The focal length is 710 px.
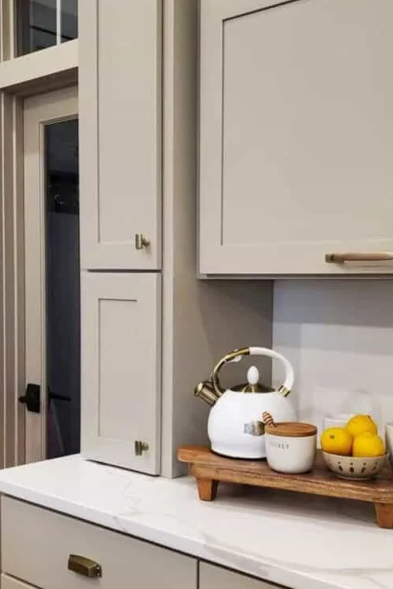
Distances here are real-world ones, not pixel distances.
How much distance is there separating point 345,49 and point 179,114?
0.44 metres

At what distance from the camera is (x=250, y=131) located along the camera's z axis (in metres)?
1.63

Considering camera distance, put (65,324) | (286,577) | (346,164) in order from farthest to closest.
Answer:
(65,324)
(346,164)
(286,577)

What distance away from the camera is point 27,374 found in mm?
2754

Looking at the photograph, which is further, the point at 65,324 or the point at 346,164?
the point at 65,324

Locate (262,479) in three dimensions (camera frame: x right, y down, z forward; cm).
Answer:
(14, 39, 147)

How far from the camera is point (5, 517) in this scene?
5.70 feet

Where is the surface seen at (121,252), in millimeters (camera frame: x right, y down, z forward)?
(-189, -106, 1813)

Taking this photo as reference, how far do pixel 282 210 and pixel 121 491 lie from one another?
74 cm

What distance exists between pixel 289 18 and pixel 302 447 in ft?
2.98

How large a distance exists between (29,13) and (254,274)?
1619 mm

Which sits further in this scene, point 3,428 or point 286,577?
point 3,428

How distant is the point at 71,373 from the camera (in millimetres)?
2584

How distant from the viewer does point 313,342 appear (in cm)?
186

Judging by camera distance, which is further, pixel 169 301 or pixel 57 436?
pixel 57 436

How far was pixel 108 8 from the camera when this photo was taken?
1.83 metres

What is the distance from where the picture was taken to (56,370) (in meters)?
2.66

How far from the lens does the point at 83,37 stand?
1.89 m

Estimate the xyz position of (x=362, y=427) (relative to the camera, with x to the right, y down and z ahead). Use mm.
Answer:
(344, 275, 1461)

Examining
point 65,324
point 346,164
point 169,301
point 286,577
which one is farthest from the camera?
point 65,324

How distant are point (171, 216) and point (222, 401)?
0.46 metres

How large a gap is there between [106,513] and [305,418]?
640mm

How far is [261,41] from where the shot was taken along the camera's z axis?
5.25ft
